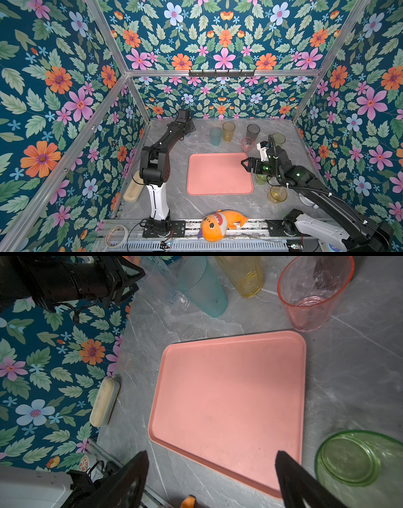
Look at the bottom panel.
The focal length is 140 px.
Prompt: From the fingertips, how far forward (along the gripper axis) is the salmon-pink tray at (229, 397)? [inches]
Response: 7.8 inches

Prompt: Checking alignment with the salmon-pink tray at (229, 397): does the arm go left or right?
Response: right

